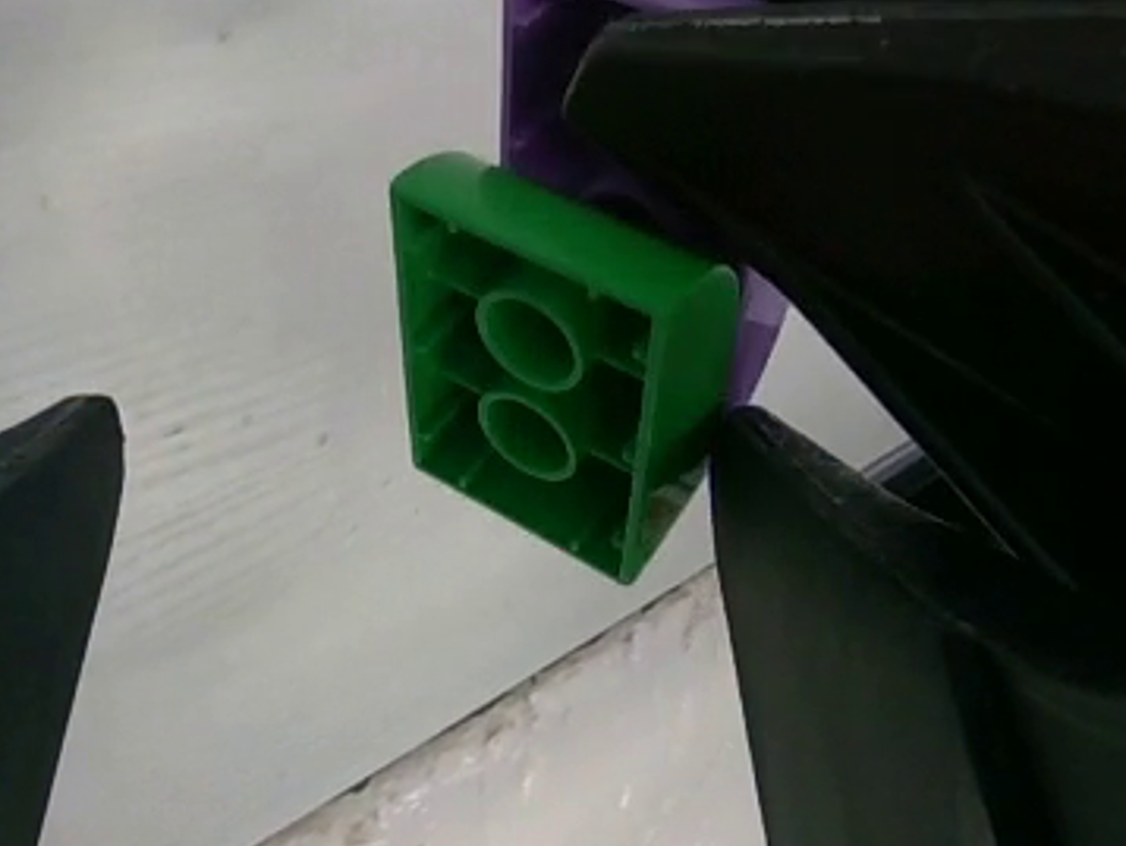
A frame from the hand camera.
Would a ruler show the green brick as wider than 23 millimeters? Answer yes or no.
Yes
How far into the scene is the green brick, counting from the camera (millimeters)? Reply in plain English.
From where the picture was taken, the green brick is about 131 millimeters away.
